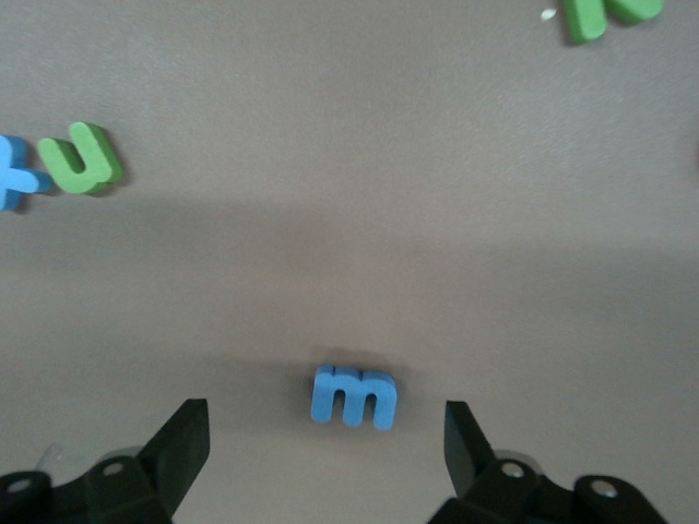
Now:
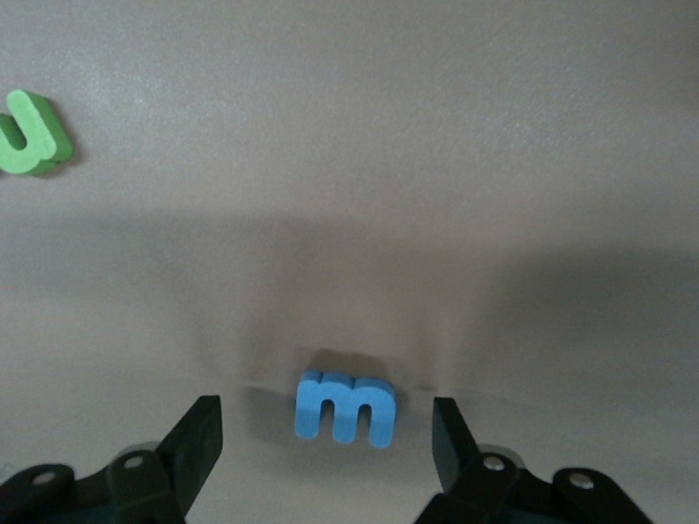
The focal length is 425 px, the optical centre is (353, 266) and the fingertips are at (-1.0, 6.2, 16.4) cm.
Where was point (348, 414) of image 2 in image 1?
[356, 402]
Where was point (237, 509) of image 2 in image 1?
[256, 479]
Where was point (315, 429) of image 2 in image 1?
[328, 414]
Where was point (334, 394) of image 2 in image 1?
[345, 385]
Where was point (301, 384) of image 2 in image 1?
[318, 377]
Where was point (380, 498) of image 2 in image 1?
[381, 472]
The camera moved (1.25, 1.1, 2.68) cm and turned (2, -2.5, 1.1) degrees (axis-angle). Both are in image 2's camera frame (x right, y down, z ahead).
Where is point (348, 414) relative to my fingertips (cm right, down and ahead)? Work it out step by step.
Match in image 1: (356, 402)
Lens distortion: small
Without the rotation = (356, 402) rotated by (-2, 2.5, -1.1) degrees = (378, 418)
Shift in x = 378 − 348 = 30 px
Pixels from centre = 378 − 353 = 25 px
Depth = (focal length × move right − pixels from centre × move ahead) ÷ shift = (425 × 1.25 − 25 × 2.68) ÷ 30 = (531.25 − 67) ÷ 30 = 464.25 ÷ 30 = 15.5 cm
Right of the camera = (x − centre x) × depth ÷ focal length = (348 − 353) × 15.5 ÷ 425 = -0.2 cm
Down from the camera = (y − centre y) × depth ÷ focal length = (414 − 266) × 15.5 ÷ 425 = 5.4 cm
Offset = (right, down, depth) − fingertips = (-0.2, 5.4, 15.5) − (-1.0, 6.2, 16.4) = (0.8, -0.8, -0.9) cm
If I closed now, would that point be between the fingertips? yes
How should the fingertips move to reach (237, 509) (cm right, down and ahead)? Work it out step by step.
Match in image 1: (256, 479)
Lens distortion: small
Without the rotation = (256, 479) rotated by (-2, 2.5, -1.1) degrees = (278, 498)
Shift in x = 278 − 237 = 41 px
Pixels from centre = 278 − 353 = -75 px
Depth = (focal length × move right − pixels from centre × move ahead) ÷ shift = (425 × 1.25 − (-75) × 2.68) ÷ 41 = (531.25 − (-201)) ÷ 41 = 732.25 ÷ 41 = 17.9 cm
Right of the camera = (x − centre x) × depth ÷ focal length = (237 − 353) × 17.9 ÷ 425 = -4.9 cm
Down from the camera = (y − centre y) × depth ÷ focal length = (509 − 266) × 17.9 ÷ 425 = 10.2 cm
Offset = (right, down, depth) − fingertips = (-4.9, 10.2, 17.9) − (-1.0, 6.2, 16.4) = (-3.9, 4.0, 1.5) cm
If I closed now, would that point be between the fingertips? no
